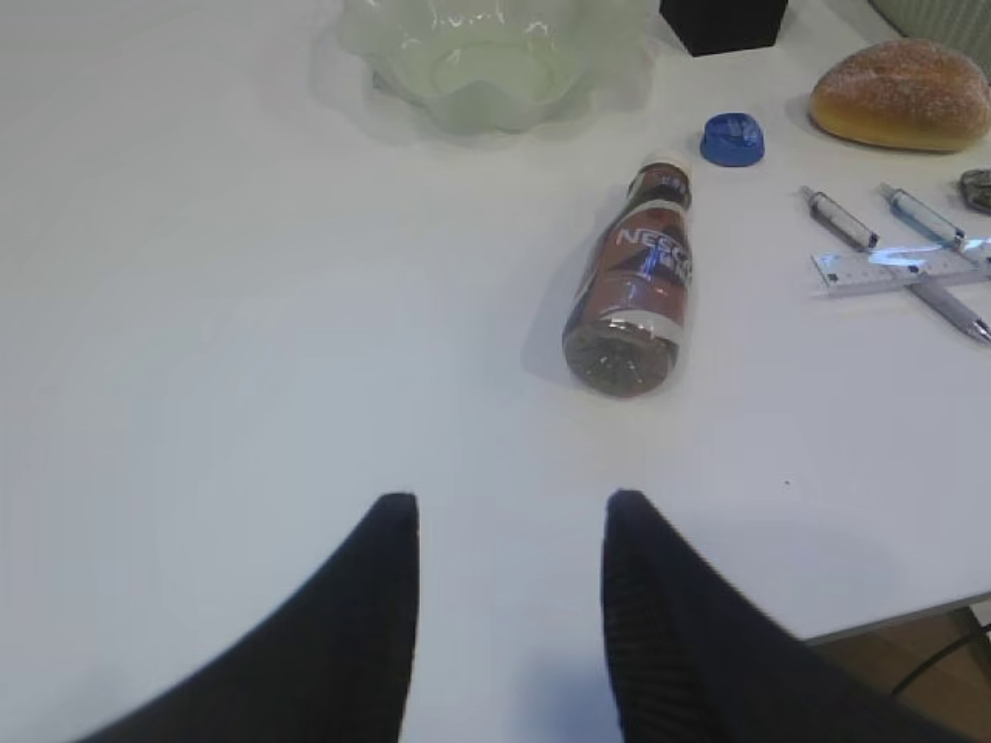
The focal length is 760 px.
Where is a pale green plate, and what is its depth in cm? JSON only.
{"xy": [488, 53], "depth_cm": 59.4}
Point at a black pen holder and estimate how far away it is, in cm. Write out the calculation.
Pixel: (723, 23)
Endpoints: (671, 28), (779, 28)
Size in the image = 779 − 671 = 108 px
True size ≈ 8.3 cm
Distance = focal length × true size / size in the image = 760 × 8.3 / 108 = 58.4 cm
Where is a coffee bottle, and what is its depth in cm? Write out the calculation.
Pixel: (634, 282)
Endpoints: (591, 261), (687, 296)
Size in the image = √((687 − 591)² + (296 − 261)²) = 102 px
True size ≈ 5.2 cm
Distance = focal length × true size / size in the image = 760 × 5.2 / 102 = 38.7 cm
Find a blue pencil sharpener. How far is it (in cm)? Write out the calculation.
Pixel: (731, 140)
Endpoints: (702, 140), (764, 140)
Size in the image = 764 − 702 = 62 px
True size ≈ 4.0 cm
Distance = focal length × true size / size in the image = 760 × 4.0 / 62 = 49.0 cm
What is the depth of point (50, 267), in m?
0.449
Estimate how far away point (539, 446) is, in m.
0.383
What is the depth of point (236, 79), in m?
0.569
